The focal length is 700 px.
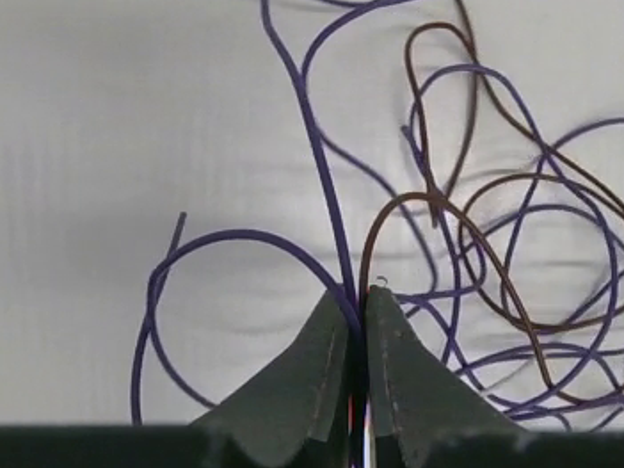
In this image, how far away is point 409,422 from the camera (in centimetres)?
7.8

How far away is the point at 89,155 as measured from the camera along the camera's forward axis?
0.21m

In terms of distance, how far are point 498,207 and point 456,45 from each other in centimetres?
5.5

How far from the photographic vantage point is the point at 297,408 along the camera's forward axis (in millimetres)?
84

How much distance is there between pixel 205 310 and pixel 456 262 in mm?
82

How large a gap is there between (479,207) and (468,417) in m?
0.16

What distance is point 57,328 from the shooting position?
216 millimetres

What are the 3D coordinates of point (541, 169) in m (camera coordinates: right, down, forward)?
(0.078, -0.022, 0.230)

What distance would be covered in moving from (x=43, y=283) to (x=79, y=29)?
76mm

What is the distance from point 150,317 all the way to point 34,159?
2.27 inches

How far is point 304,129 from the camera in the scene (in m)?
0.22

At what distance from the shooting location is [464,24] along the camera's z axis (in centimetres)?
22.2

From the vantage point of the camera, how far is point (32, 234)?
8.36 inches

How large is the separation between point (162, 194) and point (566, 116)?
0.441ft

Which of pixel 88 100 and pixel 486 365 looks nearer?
pixel 88 100

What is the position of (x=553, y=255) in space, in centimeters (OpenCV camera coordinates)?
(8.3, 0.7, 23.3)

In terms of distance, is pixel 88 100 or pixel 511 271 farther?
pixel 511 271

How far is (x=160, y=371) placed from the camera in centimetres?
22.1

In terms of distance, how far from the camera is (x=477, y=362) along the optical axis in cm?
23.4

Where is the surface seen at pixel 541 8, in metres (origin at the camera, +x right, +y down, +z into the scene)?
(0.076, -0.075, 0.224)

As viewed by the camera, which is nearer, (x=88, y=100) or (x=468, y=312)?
(x=88, y=100)
